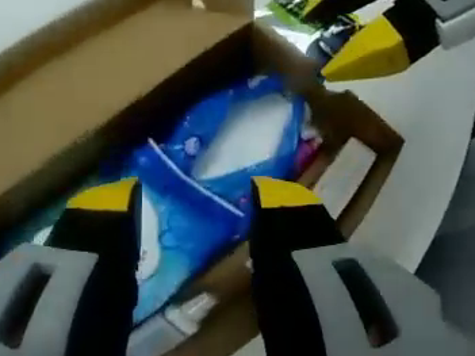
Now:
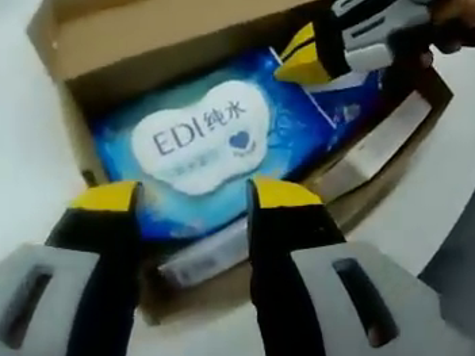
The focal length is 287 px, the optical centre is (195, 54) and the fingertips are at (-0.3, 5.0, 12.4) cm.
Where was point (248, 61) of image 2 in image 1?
[122, 160]
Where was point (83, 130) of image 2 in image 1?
out of view
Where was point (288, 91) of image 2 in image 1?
[176, 186]
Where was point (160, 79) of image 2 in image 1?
[44, 190]
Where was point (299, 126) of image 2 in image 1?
[198, 222]
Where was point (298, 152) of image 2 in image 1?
[200, 249]
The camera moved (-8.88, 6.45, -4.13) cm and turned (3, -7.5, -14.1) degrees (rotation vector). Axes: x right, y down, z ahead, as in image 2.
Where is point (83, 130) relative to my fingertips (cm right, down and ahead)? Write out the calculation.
In image 1: out of view, so can't triangulate
Depth ≈ 17.1 cm
Right of the camera ≈ -7.3 cm
Down from the camera ≈ 4.9 cm
Offset = (right, down, depth) - fingertips = (-7.3, 4.9, 17.1) - (-0.3, 5.0, 12.4) = (-7.0, -0.1, 4.7) cm
Would the fingertips close on that exact spot? no
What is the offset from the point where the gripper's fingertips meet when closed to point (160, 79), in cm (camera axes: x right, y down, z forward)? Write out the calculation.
In image 1: (44, 190)
Lens distortion: too large to triangulate
Depth ≈ 21.3 cm
Right of the camera = (x - centre x) * depth / focal length = (160 - 195) * 21.3 / 287 = -2.6 cm
Down from the camera = (y - centre y) * depth / focal length = (79 - 54) * 21.3 / 287 = 1.9 cm
Offset = (right, down, depth) - fingertips = (-2.6, 1.9, 21.3) - (-0.3, 5.0, 12.4) = (-2.3, -3.1, 8.9) cm
Would the fingertips close on that exact spot? no
